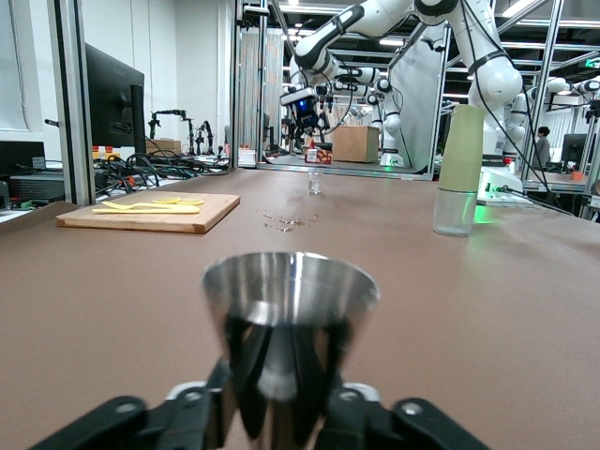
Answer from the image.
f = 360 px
Q: The dark monitor seen at (112, 94) and the surface at (457, 427): distance, in inches? A rough figure will do. Answer in JSON.
A: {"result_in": 60}
Q: Measure the surface at (193, 427) to the surface at (104, 211), straight line. (in inches) A rough figure will do. Answer in JSON.
A: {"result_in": 24}
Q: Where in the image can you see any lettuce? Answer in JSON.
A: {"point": null}
